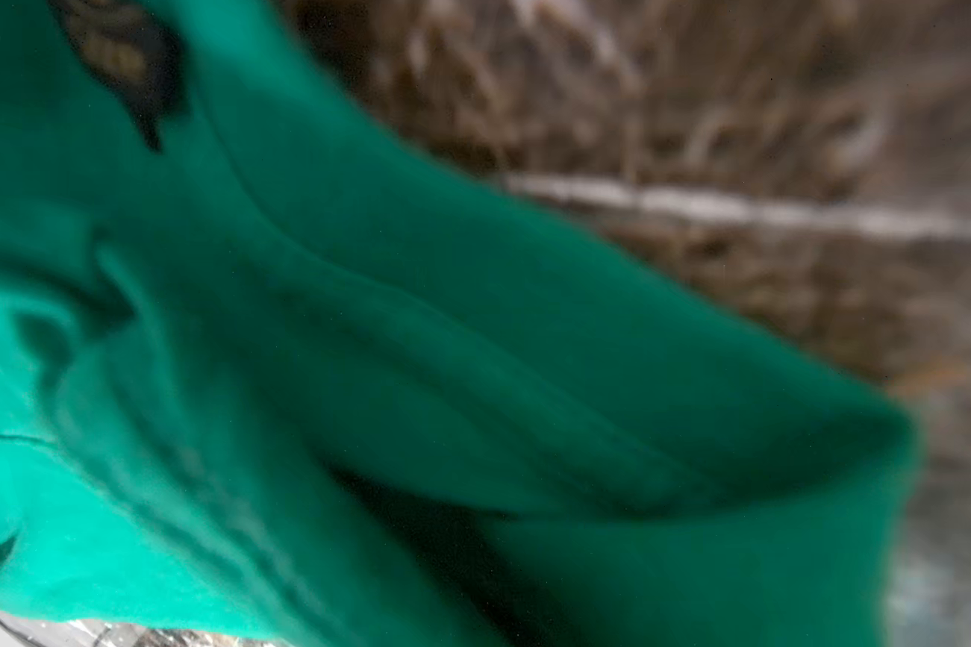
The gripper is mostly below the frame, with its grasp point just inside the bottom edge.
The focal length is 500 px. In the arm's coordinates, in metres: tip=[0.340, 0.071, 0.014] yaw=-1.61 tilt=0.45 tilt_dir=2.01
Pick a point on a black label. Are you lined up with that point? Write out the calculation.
Black label: pixel (116, 40)
Where the gripper would land: (441, 608)
Error right in the picture: about -0.038 m
Error up in the picture: about 0.090 m
Picture right, in the arm's axes = (cos(yaw), sin(yaw)) = (cos(-1.61), sin(-1.61)) = (-0.039, -0.999)
Picture up, in the arm's axes = (-sin(yaw), cos(yaw)) = (0.999, -0.039)
Move = error right * picture right + error up * picture up = -0.038 * (-0.039, -0.999) + 0.090 * (0.999, -0.039) = (0.091, 0.034) m
Goal = tip + move = (0.340, 0.071) + (0.091, 0.034) = (0.431, 0.105) m
Distance to move = sqrt(0.091^2 + 0.034^2) = 0.097 m
Lined up (within 0.02 m)? 0.097 >= 0.02, so no
